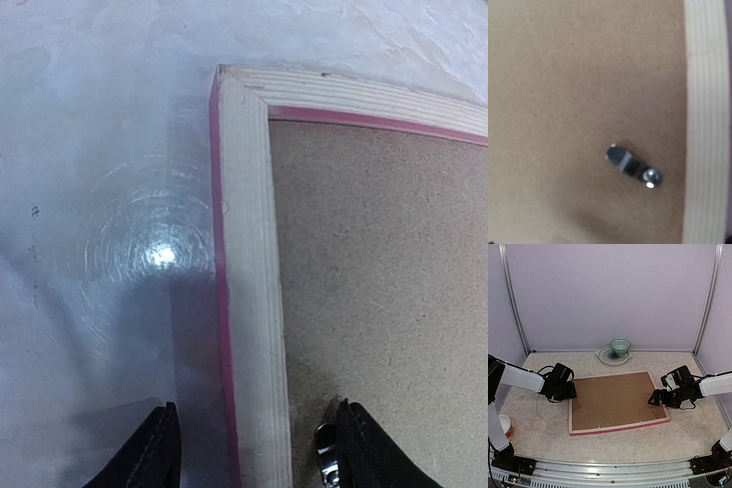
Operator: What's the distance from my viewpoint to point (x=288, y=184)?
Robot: 106 mm
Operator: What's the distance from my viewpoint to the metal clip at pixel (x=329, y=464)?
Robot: 96 mm
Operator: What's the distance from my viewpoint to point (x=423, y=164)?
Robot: 118 mm
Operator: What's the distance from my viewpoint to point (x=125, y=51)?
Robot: 111 mm
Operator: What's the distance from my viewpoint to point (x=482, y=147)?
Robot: 126 mm
